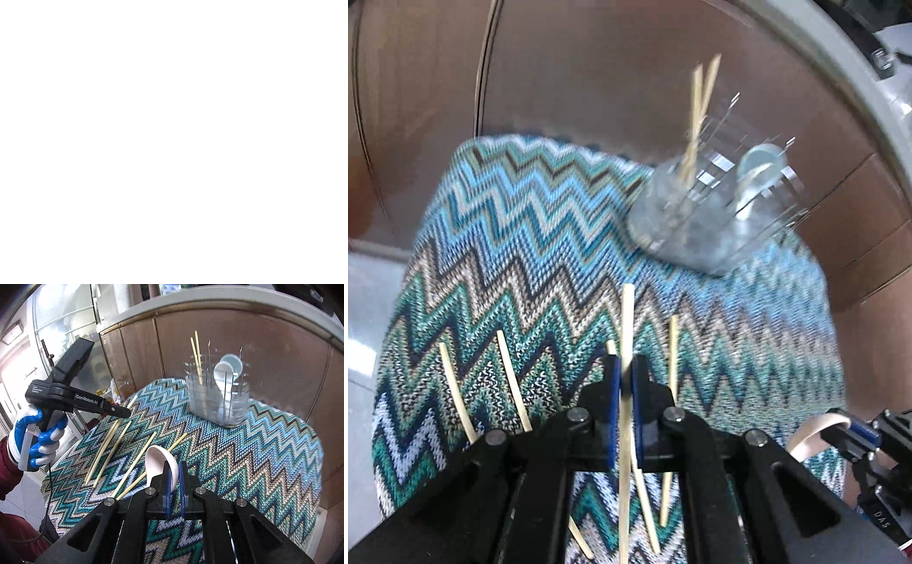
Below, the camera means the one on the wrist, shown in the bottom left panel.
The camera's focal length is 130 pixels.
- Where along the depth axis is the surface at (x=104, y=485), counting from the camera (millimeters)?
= 216
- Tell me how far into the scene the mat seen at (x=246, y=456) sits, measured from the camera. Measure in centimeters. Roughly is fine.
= 22
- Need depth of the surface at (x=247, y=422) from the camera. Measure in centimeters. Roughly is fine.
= 28
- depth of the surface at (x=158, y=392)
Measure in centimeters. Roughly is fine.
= 42
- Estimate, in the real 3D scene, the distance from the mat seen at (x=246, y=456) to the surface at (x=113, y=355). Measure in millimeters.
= 850
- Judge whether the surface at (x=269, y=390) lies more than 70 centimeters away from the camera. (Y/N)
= N
